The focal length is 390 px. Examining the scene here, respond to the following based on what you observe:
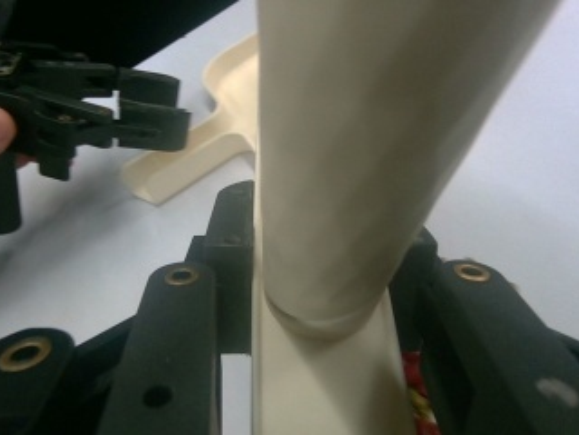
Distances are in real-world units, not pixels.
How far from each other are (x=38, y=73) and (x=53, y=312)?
0.14 m

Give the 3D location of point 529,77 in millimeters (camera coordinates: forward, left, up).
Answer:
(217, -130, 76)

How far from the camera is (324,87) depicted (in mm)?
42

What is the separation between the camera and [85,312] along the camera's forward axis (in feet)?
0.71

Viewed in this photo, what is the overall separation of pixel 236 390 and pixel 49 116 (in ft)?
0.51

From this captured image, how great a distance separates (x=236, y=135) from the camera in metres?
0.24

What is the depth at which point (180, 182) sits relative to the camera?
249 millimetres

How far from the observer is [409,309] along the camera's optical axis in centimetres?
8.6

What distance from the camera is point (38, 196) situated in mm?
306

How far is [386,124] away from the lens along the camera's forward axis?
42mm

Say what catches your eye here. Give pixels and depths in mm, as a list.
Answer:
- brush handle [362,136]: 44 mm

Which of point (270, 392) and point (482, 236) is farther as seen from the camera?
point (482, 236)

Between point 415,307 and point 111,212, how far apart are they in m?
0.23

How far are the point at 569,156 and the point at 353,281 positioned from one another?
16.8cm

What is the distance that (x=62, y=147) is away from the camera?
7.49 inches

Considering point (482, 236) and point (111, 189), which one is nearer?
point (482, 236)

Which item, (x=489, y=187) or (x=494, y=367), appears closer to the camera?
(x=494, y=367)

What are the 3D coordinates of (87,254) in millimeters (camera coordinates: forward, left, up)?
(245, 128, -24)
